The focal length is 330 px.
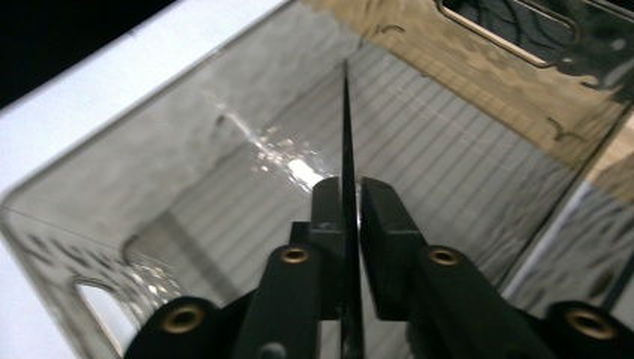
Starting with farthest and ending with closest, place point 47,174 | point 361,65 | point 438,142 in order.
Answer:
point 361,65, point 438,142, point 47,174

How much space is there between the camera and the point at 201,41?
261 mm

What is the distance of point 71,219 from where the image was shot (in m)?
0.151

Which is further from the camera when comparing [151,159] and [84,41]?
[84,41]

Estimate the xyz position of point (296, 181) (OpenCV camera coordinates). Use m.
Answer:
(-0.012, 0.001, 0.204)

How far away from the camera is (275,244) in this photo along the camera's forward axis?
18.8 centimetres

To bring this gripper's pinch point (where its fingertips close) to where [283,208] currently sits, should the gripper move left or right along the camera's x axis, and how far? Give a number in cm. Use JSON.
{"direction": "left", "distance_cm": 2.9}

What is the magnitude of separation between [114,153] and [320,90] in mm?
138

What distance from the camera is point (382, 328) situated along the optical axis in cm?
16.7

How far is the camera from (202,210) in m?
0.199

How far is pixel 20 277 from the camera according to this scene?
7.38 inches

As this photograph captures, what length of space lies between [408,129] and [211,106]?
12.6cm

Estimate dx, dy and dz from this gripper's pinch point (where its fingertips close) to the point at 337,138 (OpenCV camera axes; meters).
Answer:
(0.005, -0.034, 0.104)

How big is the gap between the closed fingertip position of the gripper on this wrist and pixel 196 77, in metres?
0.098

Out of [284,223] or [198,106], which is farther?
[284,223]

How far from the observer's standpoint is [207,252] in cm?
18.9

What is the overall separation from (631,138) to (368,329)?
18.6 cm

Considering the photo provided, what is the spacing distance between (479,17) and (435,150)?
91mm

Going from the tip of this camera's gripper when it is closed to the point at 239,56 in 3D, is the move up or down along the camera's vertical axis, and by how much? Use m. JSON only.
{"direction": "up", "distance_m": 0.071}

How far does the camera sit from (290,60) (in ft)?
0.662

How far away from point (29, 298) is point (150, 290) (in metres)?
0.069

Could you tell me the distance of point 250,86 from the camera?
189 millimetres

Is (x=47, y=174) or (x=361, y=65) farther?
(x=361, y=65)

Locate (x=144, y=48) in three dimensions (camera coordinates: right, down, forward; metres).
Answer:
(-0.138, -0.105, 0.259)

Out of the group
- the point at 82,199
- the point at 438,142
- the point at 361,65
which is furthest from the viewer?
the point at 361,65

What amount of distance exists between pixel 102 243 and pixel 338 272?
159 mm

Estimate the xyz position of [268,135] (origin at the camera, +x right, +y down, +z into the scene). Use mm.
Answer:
(-33, -30, 219)
